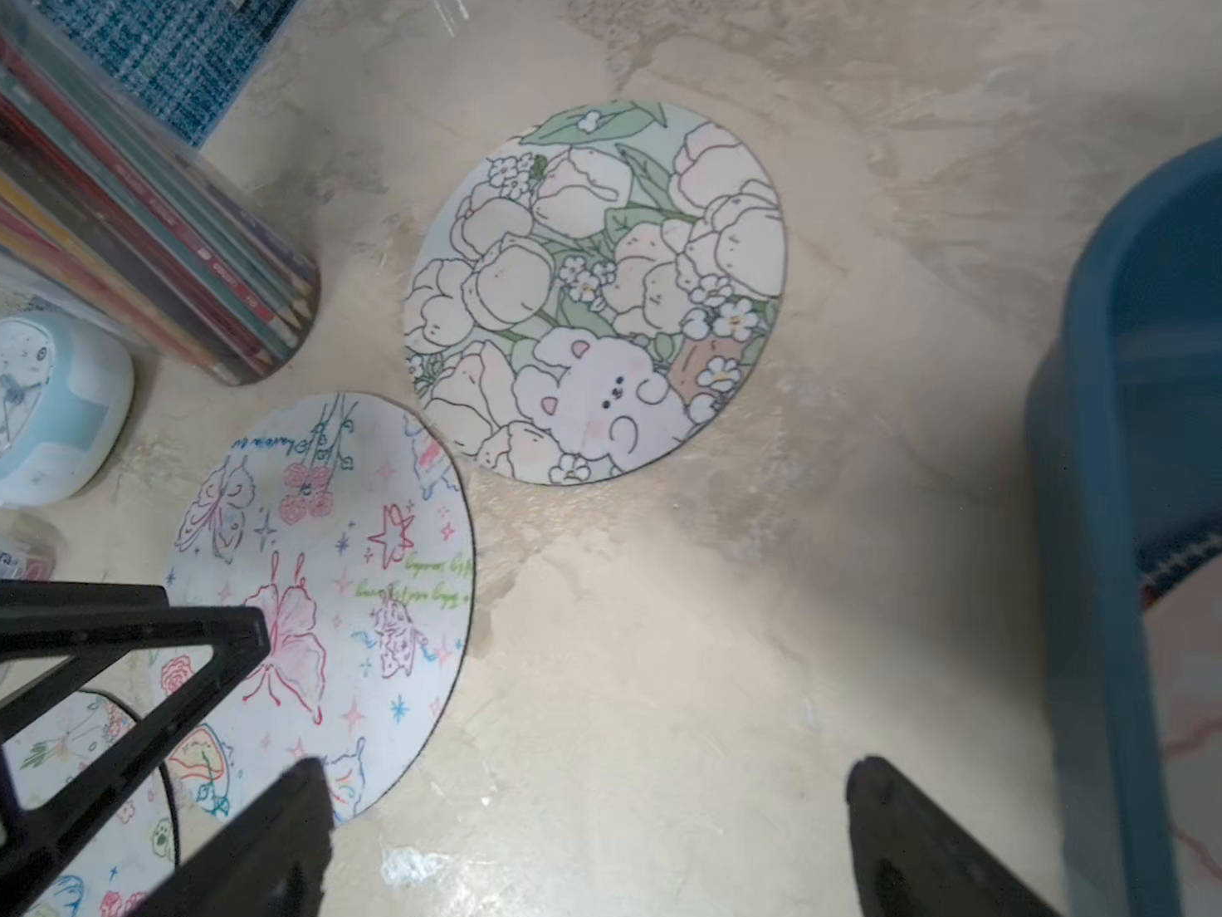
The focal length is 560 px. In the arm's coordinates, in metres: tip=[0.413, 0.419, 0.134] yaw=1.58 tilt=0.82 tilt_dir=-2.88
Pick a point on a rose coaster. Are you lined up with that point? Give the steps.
Rose coaster: pixel (597, 274)
Spot straight below the gripper: (676, 738)
Error right in the picture ≈ -0.028 m
Error up in the picture ≈ 0.182 m
Picture right, in the arm's axes = (cos(yaw), sin(yaw)) = (cos(1.58), sin(1.58)) = (-0.009, 1.000)
Picture up, in the arm's axes = (-sin(yaw), cos(yaw)) = (-1.000, -0.009)
Move = error right · picture right + error up · picture up = -0.028 · (-0.009, 1.000) + 0.182 · (-1.000, -0.009) = (-0.182, -0.030) m
Target = tip + move = (0.413, 0.419) + (-0.182, -0.030) = (0.231, 0.389) m
Distance to move = √((-0.182)² + (-0.030)²) = 0.184 m
Lined up (within 0.02 m)? 0.184 ≥ 0.02, so no
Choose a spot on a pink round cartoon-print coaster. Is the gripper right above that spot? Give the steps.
Pink round cartoon-print coaster: pixel (326, 531)
Spot straight below the gripper: (676, 738)
Error right in the picture ≈ -0.160 m
Error up in the picture ≈ 0.078 m
Picture right, in the arm's axes = (cos(yaw), sin(yaw)) = (cos(1.58), sin(1.58)) = (-0.009, 1.000)
Picture up, in the arm's axes = (-sin(yaw), cos(yaw)) = (-1.000, -0.009)
Move = error right · picture right + error up · picture up = -0.160 · (-0.009, 1.000) + 0.078 · (-1.000, -0.009) = (-0.077, -0.161) m
Target = tip + move = (0.413, 0.419) + (-0.077, -0.161) = (0.336, 0.258) m
Distance to move = √((-0.077)² + (-0.161)²) = 0.178 m
Lined up (within 0.02 m)? 0.178 ≥ 0.02, so no
